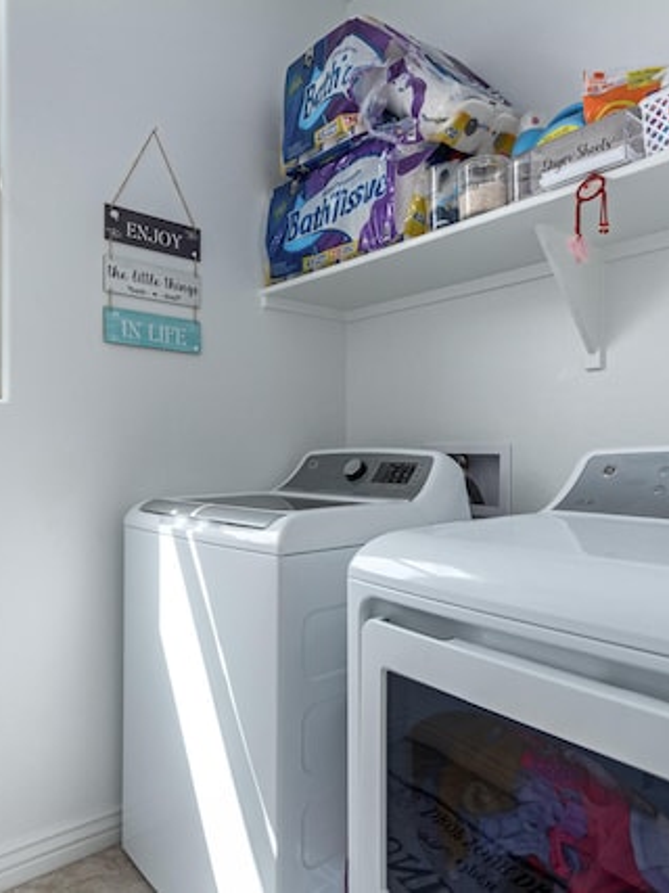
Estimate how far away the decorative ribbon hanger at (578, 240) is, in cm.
123.6
